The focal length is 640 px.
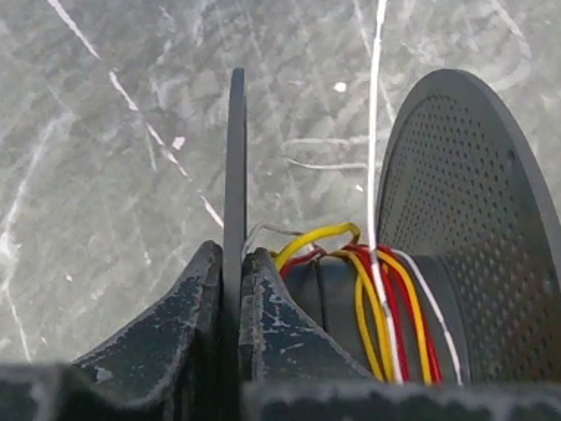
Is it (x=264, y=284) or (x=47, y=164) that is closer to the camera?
(x=264, y=284)

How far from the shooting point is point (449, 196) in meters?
0.175

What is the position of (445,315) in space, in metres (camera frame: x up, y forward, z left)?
(-0.026, 0.163, -0.042)

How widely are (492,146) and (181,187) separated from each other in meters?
0.267

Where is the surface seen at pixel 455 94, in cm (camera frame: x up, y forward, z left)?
(3.2, 17.7, -4.9)

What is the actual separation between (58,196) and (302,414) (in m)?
0.379

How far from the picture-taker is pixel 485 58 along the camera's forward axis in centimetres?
43.6

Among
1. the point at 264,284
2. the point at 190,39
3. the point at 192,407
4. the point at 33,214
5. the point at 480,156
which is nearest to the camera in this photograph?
the point at 192,407

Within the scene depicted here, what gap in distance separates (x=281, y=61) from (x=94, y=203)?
0.152m

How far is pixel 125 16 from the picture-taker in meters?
0.409

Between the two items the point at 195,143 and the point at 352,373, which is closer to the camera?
the point at 352,373

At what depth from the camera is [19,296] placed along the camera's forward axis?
0.374 meters

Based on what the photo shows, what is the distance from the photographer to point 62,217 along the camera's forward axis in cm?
38.4

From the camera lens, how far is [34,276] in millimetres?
377

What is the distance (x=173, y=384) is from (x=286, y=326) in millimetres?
28

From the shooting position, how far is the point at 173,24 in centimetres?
41.2

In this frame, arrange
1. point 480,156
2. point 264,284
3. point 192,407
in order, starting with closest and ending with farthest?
point 192,407 < point 264,284 < point 480,156

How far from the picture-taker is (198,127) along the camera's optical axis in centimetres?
40.3

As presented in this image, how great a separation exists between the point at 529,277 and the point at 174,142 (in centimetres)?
29.7

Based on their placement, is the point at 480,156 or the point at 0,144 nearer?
the point at 480,156

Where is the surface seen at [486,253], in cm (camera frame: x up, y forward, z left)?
(-1.0, 15.3, -4.9)

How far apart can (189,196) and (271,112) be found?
7.6 centimetres

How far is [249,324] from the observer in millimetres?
94
